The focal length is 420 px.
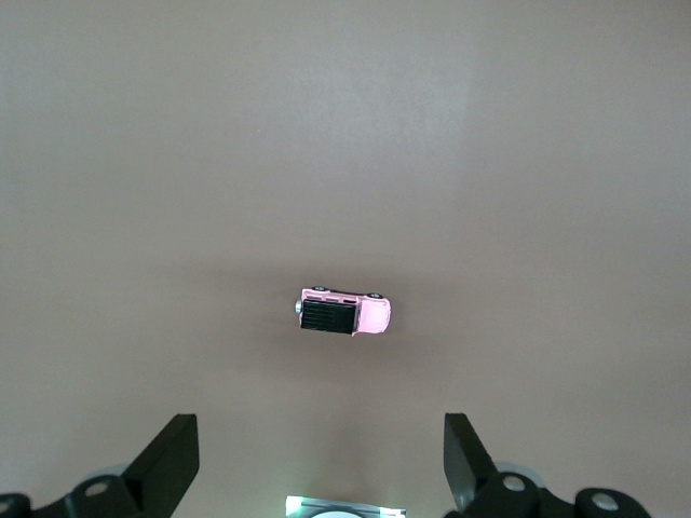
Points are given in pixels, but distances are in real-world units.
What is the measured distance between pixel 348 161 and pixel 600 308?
1.368ft

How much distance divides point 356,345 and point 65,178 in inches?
18.63

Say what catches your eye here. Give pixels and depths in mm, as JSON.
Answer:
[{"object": "jeep", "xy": [343, 314], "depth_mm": 557}]

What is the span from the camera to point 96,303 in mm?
614

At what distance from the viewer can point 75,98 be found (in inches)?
21.80

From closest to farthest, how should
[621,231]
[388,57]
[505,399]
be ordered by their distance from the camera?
1. [388,57]
2. [621,231]
3. [505,399]

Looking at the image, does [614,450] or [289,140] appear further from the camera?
[614,450]

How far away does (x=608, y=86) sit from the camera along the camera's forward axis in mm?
535

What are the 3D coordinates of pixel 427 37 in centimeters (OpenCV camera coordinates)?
(9.9, -28.8, 52.8)

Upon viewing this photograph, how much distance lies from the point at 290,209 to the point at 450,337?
0.29m

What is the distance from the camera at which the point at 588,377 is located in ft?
2.04

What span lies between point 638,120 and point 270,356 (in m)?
0.60

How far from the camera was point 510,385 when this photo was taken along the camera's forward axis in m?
0.63

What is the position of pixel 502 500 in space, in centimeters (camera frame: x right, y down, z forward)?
(3.6, 5.6, 9.8)

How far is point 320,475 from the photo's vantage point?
66.6 cm

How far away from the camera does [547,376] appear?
62.1 centimetres

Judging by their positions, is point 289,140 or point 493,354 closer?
point 289,140

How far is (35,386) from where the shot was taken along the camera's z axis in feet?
2.11
